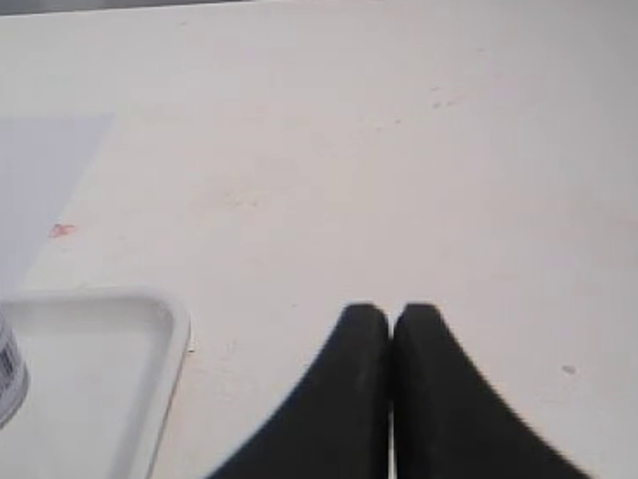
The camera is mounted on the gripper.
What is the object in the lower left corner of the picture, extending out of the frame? It is a shallow white tray with rounded corners and a raised rim, only partly in view.
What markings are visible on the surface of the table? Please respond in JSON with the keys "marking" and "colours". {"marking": "scattered small stains and smudges", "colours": ["red", "pinkish", "grey"]}
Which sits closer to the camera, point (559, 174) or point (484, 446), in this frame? point (484, 446)
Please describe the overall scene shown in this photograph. The photograph looks down on a pale, mostly empty tabletop with scattered stains. A white tray holding a partly visible object is cut off at the left, and a flat, pale greyish area lies above it. Two dark gripper fingers extend into the view from the bottom edge.
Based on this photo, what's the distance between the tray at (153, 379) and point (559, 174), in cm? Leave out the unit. 23.7
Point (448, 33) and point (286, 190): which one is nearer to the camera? point (286, 190)
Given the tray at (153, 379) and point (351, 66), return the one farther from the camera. point (351, 66)
